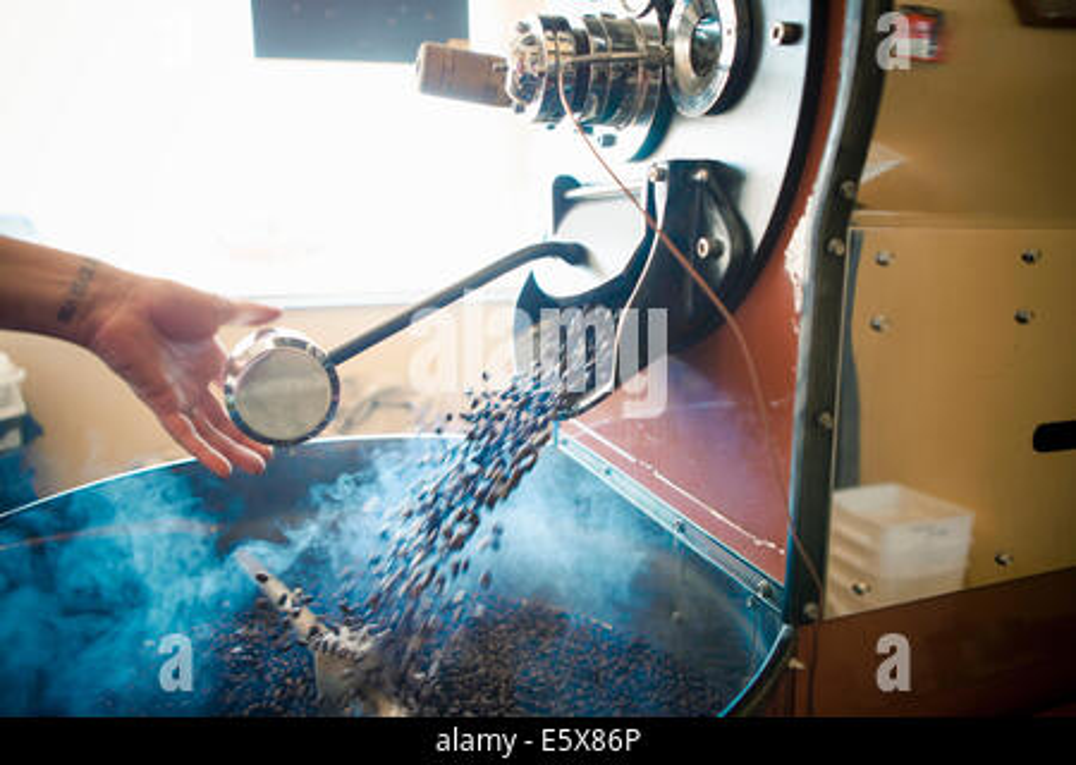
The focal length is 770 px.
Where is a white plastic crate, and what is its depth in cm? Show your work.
Pixel: (893, 546)
Edge pixels: (828, 565), (971, 524)
Span in the image = √((971 − 828)² + (565 − 524)²) = 149 px
True span ≈ 20.0 cm
Distance from the camera = focal length × true span ÷ span in the image = 770 × 20.0 ÷ 149 = 103.4 cm
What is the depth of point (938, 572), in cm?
107.7
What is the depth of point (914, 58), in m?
0.99
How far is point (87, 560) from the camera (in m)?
1.43
